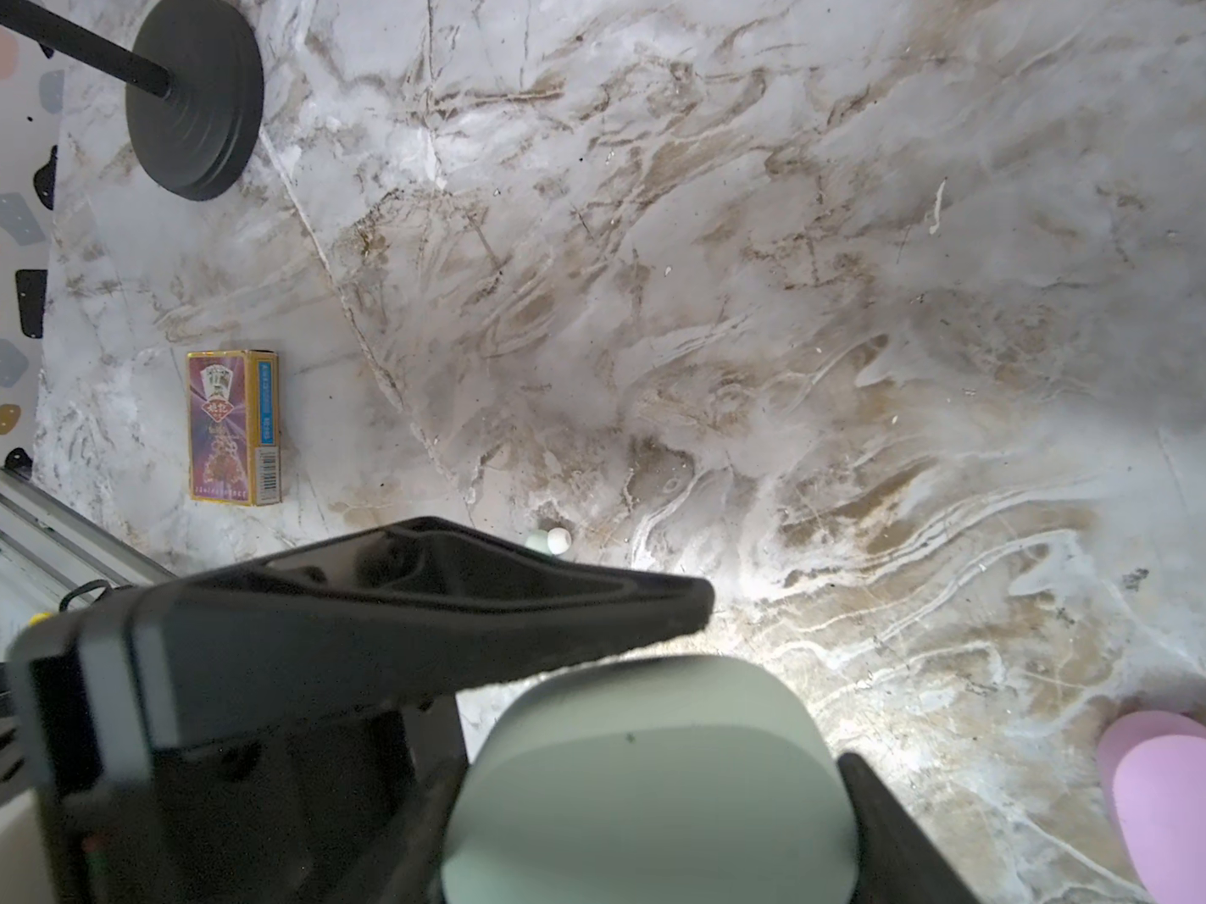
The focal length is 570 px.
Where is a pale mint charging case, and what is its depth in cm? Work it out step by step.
Pixel: (647, 776)
Endpoints: (452, 814), (853, 814)
Span in the image = 853 − 452 = 401 px
Actual span ≈ 5.6 cm
Depth = focal length × actual span / span in the image = 570 × 5.6 / 401 = 8.0 cm
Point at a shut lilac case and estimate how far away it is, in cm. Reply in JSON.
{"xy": [1198, 824], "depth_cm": 18.0}
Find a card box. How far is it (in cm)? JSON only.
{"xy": [234, 426], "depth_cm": 34.8}
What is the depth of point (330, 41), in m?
0.328
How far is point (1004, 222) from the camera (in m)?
0.211
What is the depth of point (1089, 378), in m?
0.204
